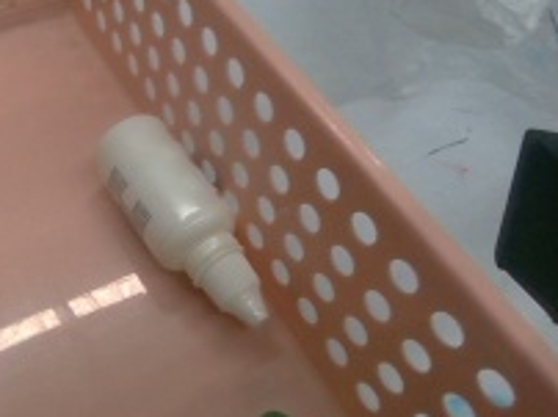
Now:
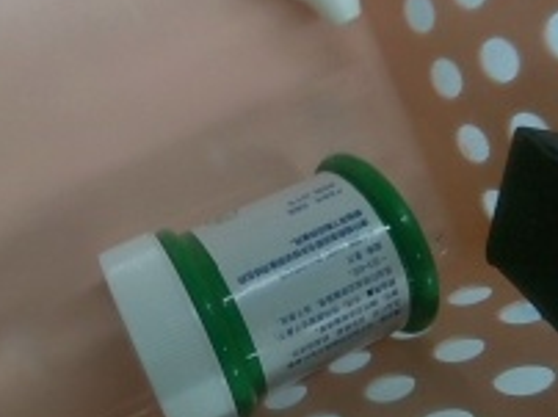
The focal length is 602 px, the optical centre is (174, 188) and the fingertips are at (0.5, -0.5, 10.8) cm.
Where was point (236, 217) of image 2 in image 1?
out of view
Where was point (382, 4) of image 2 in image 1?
[287, 310]
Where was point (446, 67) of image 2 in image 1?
[333, 344]
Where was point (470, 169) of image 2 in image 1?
out of view
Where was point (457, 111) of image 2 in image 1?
[351, 373]
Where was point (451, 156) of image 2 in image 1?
[361, 409]
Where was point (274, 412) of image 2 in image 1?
out of view
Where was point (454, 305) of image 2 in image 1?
out of view
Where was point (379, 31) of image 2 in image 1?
[291, 329]
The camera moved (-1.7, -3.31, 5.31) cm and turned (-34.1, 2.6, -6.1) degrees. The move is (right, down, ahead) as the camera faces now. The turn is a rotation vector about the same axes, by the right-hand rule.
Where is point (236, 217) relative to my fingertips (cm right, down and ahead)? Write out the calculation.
Match in image 1: out of view, so can't triangulate
Estimated depth ≈ 11.5 cm
Right of the camera = (x − centre x) × depth ÷ focal length = (236 − 174) × 11.5 ÷ 602 = 1.2 cm
Down from the camera = (y − centre y) × depth ÷ focal length = (217 − 188) × 11.5 ÷ 602 = 0.6 cm
From the fingertips = (right, down, depth) − fingertips = (1.2, 0.6, 11.5) − (0.5, -0.5, 10.8) = (0.7, 1.1, 0.7) cm
Between the fingers? maybe
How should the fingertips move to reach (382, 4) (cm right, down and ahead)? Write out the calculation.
Match in image 1: (287, 310)
Lens distortion: small
Corrected for the turn = (287, 310) rotated by (34.1, -2.6, 6.1) degrees = (270, -51)
Parallax in x = 270 − 382 = -112 px
Pixels from centre = 270 − 174 = 96 px
Depth = (focal length × move right − pixels from centre × move ahead) ÷ parallax = (602 × (-1.7) − 96 × 5.31) ÷ (-112) = (-1023.4 − 509.76) ÷ (-112) = -1533.16 ÷ (-112) = 13.7 cm
Right of the camera = (x − centre x) × depth ÷ focal length = (382 − 174) × 13.7 ÷ 602 = 4.7 cm
Down from the camera = (y − centre y) × depth ÷ focal length = (4 − 188) × 13.7 ÷ 602 = -4.2 cm
From the fingertips = (right, down, depth) − fingertips = (4.7, -4.2, 13.7) − (0.5, -0.5, 10.8) = (4.2, -3.7, 2.9) cm
Between the fingers? no
